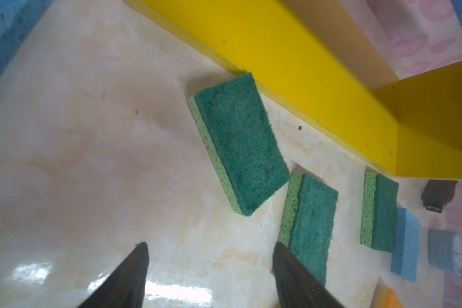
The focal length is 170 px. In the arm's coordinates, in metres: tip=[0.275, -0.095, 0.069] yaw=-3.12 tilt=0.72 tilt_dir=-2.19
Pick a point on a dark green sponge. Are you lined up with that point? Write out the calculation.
Dark green sponge: at (226, 107)
Where the gripper would land if lowered vertically: (173, 223)
Error right in the picture ≈ 0.042 m
Error up in the picture ≈ 0.097 m
Picture right, in the arm's axes = (cos(yaw), sin(yaw)) = (cos(-3.12), sin(-3.12)) = (-1.000, -0.022)
Picture up, in the arm's axes = (-sin(yaw), cos(yaw)) = (0.022, -1.000)
Move = error right · picture right + error up · picture up = 0.042 · (-1.000, -0.022) + 0.097 · (0.022, -1.000) = (-0.040, -0.098) m
Goal = tip + move = (0.275, -0.095) + (-0.040, -0.098) = (0.235, -0.193) m
Length of the move = √((-0.040)² + (-0.098)²) = 0.106 m
Lined up (within 0.02 m)? 0.106 ≥ 0.02, so no
